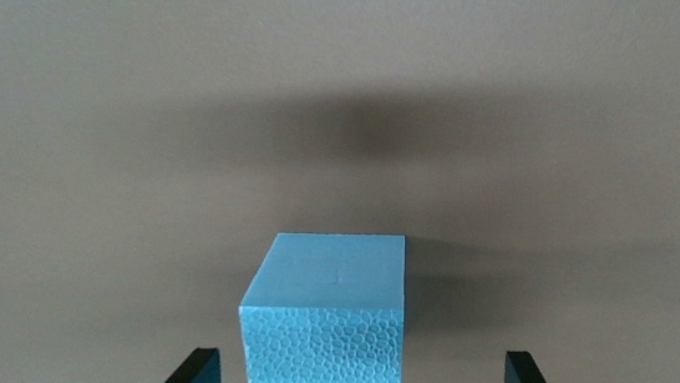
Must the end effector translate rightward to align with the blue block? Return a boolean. false
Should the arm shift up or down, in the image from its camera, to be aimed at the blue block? up
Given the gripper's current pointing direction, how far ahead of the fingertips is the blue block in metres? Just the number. 0.010
